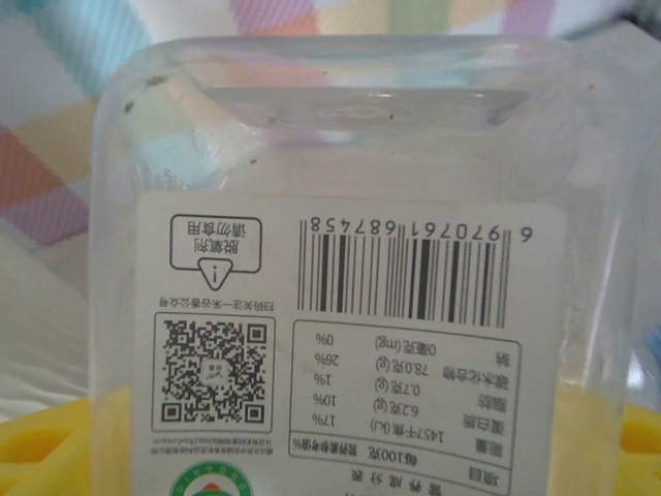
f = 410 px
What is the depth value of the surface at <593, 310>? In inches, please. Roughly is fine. roughly 15 in
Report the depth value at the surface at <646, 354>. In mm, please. roughly 364 mm
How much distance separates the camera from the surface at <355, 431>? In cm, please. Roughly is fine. roughly 6 cm
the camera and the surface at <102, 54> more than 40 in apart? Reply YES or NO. NO
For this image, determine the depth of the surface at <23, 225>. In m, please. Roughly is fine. roughly 0.51 m
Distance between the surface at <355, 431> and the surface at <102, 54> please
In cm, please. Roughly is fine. roughly 46 cm
